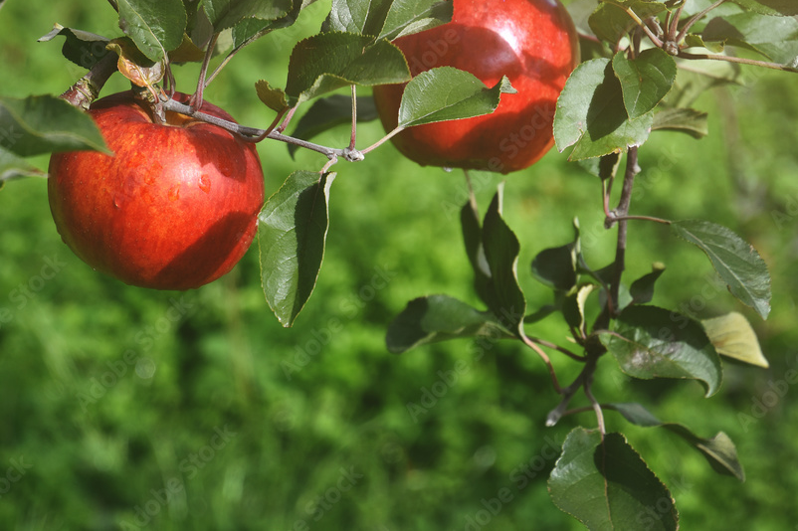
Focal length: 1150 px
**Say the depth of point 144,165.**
about 42.2 centimetres

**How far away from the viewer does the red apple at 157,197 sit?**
about 42.5 centimetres

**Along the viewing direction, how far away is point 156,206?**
about 42.7 centimetres

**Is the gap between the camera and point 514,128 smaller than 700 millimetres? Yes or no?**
yes

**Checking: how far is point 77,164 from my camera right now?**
about 43.1 centimetres

